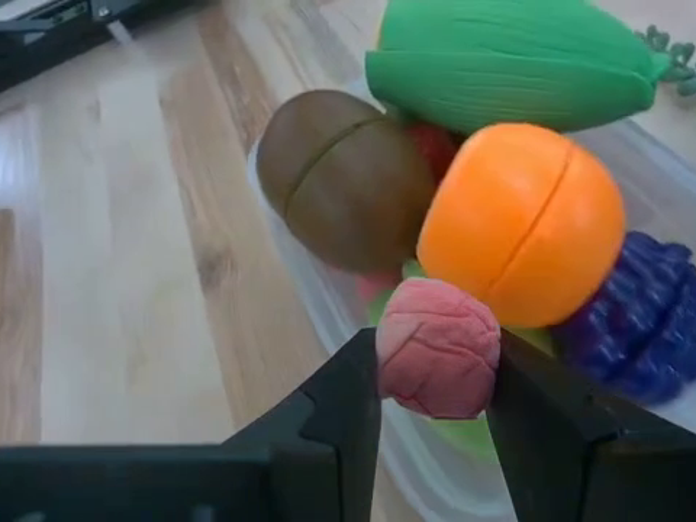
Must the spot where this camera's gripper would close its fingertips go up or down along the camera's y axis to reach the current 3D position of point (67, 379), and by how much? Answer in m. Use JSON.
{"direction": "down", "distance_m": 0.037}

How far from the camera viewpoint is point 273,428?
62 mm

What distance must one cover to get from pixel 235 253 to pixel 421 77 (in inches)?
5.38

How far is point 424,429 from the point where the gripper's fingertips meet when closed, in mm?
76

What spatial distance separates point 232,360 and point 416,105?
13.3cm

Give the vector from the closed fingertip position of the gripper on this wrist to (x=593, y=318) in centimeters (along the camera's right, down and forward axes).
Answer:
(4.6, -0.4, 1.2)

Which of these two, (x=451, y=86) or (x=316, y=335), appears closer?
(x=451, y=86)

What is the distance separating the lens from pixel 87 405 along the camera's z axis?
22.2cm

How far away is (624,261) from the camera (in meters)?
0.129

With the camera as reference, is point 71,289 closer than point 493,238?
No

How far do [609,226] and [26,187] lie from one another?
0.356 meters

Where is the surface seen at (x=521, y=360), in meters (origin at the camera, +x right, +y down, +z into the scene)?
(0.031, 0.018, 0.083)

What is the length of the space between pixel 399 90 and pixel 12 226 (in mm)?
278

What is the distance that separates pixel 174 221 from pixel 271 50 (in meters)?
0.149

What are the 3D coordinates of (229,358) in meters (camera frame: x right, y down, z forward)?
(-0.051, 0.043, 0.212)

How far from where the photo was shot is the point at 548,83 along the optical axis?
0.131 metres

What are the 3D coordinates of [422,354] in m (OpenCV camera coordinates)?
(0.014, 0.018, 0.088)

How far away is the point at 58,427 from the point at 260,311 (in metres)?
0.103

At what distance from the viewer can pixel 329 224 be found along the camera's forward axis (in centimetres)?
14.0

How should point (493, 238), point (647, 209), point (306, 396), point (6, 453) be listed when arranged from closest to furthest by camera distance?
point (6, 453)
point (306, 396)
point (493, 238)
point (647, 209)

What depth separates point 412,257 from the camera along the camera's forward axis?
149 mm

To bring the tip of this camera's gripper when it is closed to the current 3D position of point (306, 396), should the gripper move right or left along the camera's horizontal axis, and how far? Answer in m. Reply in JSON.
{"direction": "left", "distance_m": 0.026}

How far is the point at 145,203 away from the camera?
28.6 cm

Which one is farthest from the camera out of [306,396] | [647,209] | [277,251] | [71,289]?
[71,289]

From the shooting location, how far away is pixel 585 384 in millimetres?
72

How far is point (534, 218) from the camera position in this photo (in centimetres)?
10.2

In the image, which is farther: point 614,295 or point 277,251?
point 277,251
